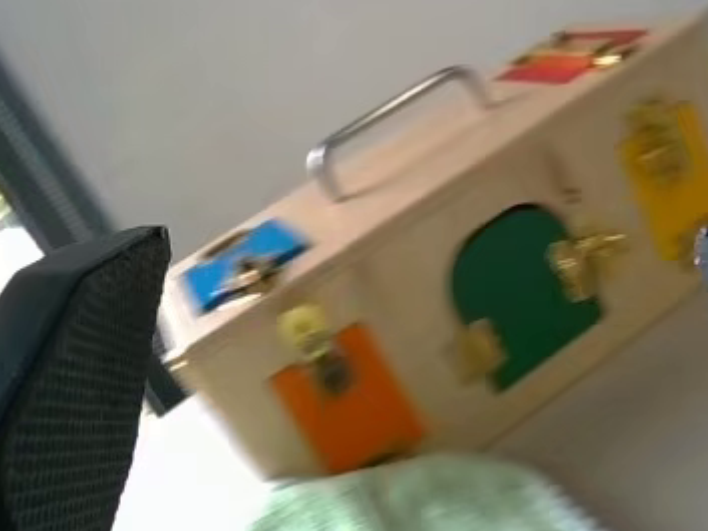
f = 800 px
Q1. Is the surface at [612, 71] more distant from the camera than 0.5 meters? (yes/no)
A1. no

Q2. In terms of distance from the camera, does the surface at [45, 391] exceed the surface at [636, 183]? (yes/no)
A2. no

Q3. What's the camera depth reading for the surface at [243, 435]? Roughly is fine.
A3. 0.35 meters

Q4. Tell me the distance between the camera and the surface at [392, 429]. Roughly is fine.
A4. 0.36 meters

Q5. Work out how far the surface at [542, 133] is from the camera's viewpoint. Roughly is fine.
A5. 0.33 meters

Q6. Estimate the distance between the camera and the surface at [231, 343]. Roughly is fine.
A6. 0.33 meters

